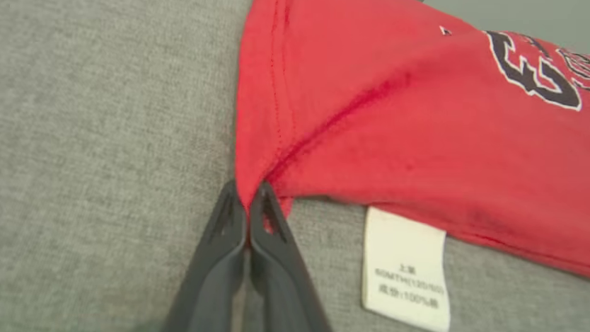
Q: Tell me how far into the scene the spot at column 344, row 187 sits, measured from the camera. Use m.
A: 0.111
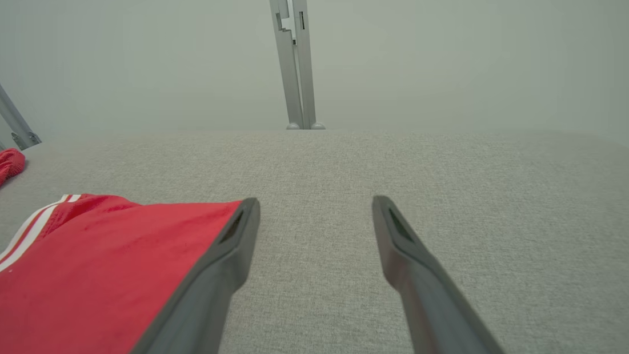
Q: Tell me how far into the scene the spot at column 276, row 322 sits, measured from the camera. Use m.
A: 0.202
